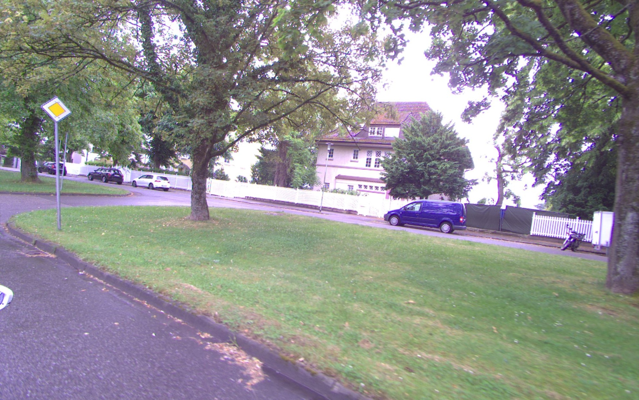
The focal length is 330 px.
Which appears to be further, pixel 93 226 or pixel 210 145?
pixel 210 145

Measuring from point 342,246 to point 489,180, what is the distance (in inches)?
1481

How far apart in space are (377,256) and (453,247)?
3847 millimetres

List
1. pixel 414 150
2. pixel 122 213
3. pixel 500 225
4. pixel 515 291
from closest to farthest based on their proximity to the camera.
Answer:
pixel 515 291 → pixel 122 213 → pixel 500 225 → pixel 414 150

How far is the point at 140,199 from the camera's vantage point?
19.2m

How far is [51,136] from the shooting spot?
905 inches

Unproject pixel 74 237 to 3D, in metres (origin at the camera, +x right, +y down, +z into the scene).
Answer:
(-5.38, 0.60, 7.17)

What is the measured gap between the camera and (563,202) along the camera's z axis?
20571mm

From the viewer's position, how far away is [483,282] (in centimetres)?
640

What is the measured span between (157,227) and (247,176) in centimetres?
4510

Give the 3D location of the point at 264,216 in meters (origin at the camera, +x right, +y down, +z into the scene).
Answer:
(-2.48, 0.31, 14.54)

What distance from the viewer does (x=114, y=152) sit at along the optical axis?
2245 centimetres

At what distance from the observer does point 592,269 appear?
8.95 metres

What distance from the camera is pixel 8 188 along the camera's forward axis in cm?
1580

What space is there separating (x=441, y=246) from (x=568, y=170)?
16.9m

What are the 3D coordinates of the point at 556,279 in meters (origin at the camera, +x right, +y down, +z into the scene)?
(4.93, 1.41, 6.88)

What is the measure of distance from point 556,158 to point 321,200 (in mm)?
16937

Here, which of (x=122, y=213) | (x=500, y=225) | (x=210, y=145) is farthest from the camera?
(x=500, y=225)

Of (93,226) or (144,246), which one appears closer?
(144,246)

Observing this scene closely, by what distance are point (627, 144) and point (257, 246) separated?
7743 millimetres

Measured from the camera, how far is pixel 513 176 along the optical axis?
38900mm

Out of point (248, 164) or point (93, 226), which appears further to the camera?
point (248, 164)

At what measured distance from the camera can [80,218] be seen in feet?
31.6
